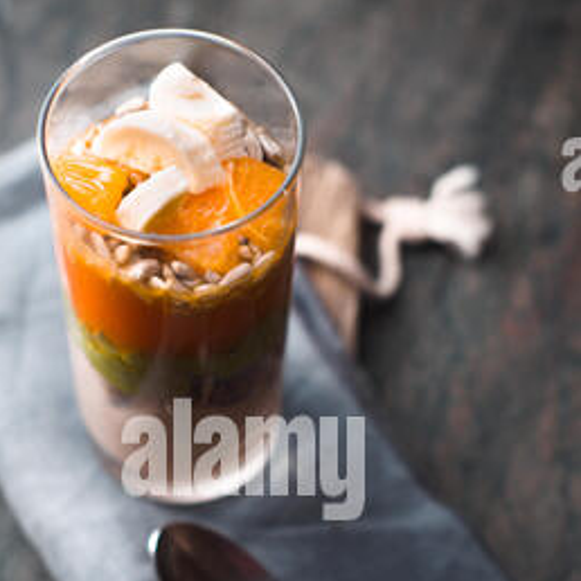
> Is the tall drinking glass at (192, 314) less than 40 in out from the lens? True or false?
True.
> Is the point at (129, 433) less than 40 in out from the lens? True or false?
True.
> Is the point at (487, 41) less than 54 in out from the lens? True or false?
True.
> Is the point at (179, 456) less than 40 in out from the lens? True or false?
True.
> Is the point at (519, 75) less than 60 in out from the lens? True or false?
True.
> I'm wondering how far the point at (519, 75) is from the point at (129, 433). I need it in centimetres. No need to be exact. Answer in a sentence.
Measured in 3D, the distance from the point at (129, 433) to the point at (519, 75) is 24 cm.
